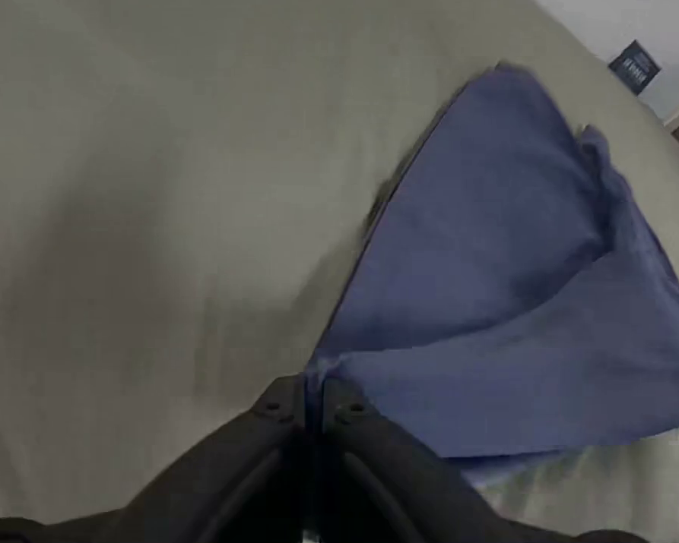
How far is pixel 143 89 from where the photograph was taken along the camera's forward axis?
0.623 feet

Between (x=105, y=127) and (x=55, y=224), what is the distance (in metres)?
0.06

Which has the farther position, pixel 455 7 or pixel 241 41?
pixel 455 7

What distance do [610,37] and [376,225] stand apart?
1277mm

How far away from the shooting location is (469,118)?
1.059 feet

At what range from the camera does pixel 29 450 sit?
113 mm

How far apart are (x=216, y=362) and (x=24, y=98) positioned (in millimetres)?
150

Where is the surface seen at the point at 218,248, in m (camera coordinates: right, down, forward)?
(-0.052, -0.009, 0.182)

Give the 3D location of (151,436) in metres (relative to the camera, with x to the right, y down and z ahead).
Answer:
(-0.065, 0.061, 0.139)

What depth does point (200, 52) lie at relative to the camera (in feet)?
0.72

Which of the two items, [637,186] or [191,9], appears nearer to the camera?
[191,9]

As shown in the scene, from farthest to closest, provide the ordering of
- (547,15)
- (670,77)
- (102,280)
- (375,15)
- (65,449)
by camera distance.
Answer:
(670,77) > (547,15) > (375,15) > (102,280) > (65,449)

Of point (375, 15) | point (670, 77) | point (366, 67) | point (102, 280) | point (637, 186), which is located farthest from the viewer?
point (670, 77)

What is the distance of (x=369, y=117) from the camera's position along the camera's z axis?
272mm

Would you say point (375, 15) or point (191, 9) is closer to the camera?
point (191, 9)

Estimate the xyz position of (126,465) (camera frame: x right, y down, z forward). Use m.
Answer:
(-0.072, 0.070, 0.131)

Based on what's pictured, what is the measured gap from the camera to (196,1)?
23.4cm

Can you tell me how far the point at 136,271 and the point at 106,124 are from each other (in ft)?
0.25

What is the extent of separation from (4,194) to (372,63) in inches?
10.51

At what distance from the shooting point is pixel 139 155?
0.18 m

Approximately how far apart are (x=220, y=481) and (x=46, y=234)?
12.7 cm

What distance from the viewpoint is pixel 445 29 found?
415 mm

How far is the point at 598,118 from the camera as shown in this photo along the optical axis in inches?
23.60
